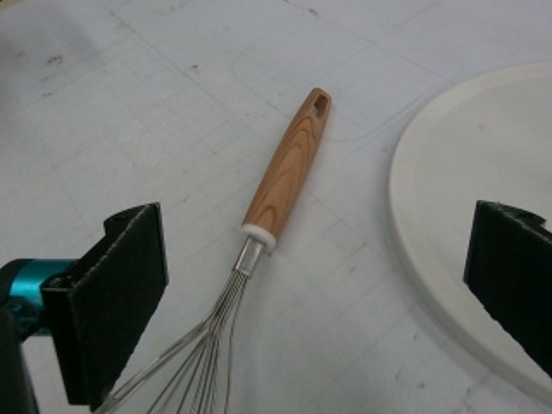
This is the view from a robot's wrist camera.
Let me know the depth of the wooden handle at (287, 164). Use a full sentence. The range from the camera to the wooden handle at (287, 164) is 21 centimeters.
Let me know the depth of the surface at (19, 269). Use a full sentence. The range from the camera to the surface at (19, 269) is 7 centimeters.
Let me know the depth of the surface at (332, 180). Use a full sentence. The range from the camera to the surface at (332, 180) is 22 centimeters.
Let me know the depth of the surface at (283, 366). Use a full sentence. The range from the camera to the surface at (283, 366) is 17 centimeters.
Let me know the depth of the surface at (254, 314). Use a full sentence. The range from the camera to the surface at (254, 314) is 19 centimeters.
